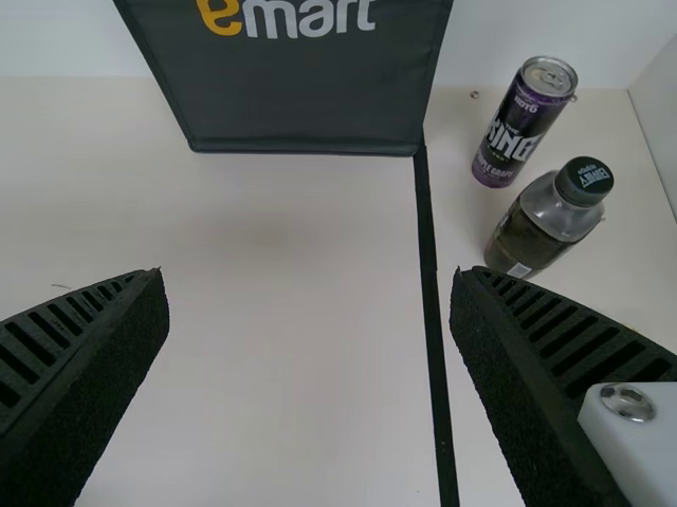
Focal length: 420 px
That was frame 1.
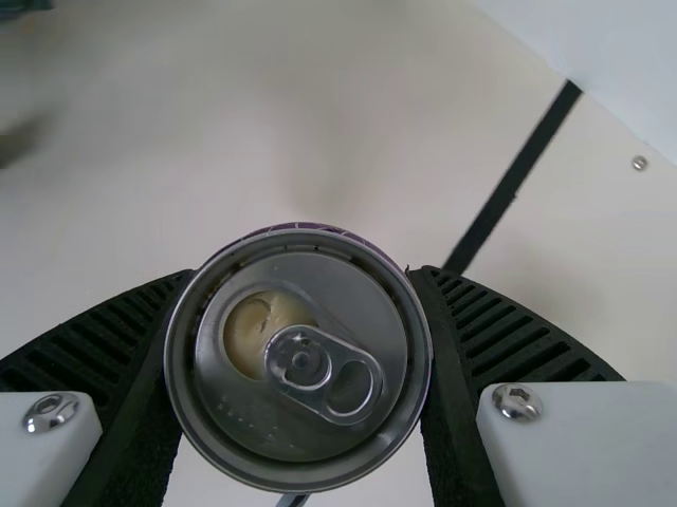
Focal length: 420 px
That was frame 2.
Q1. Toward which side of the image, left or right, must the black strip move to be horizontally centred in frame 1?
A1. left

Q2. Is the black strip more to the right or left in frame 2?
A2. right

